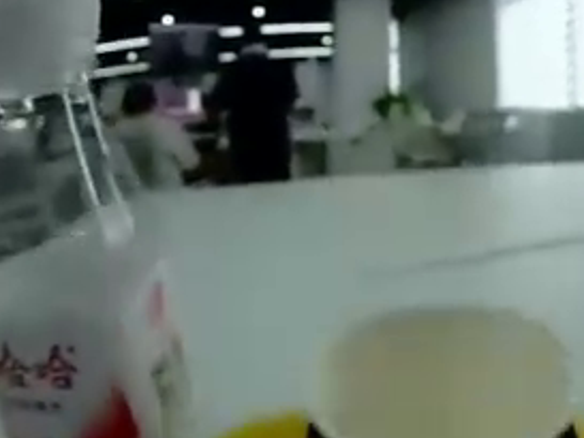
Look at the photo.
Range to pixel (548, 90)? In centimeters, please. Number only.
335.1
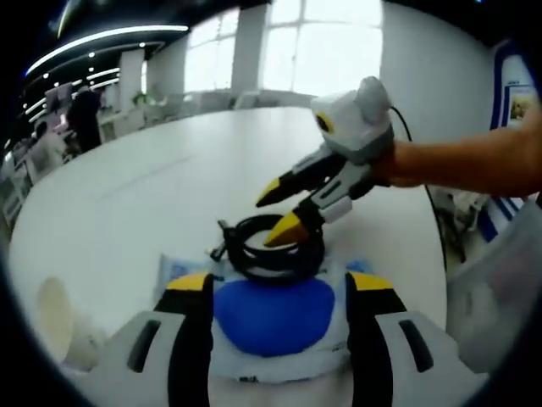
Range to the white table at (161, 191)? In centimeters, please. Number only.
27.0
